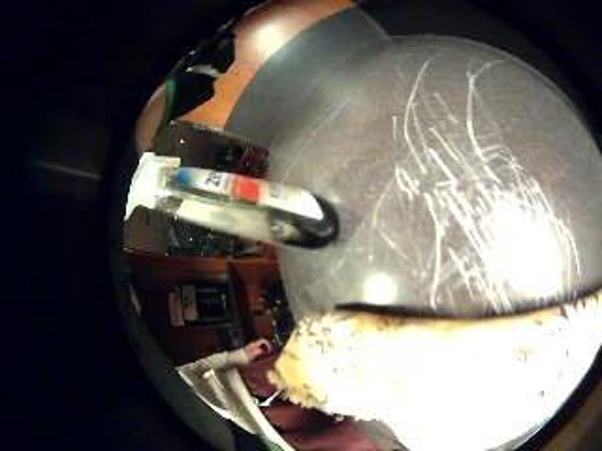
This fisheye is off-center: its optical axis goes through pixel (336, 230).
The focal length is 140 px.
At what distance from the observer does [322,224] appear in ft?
0.528
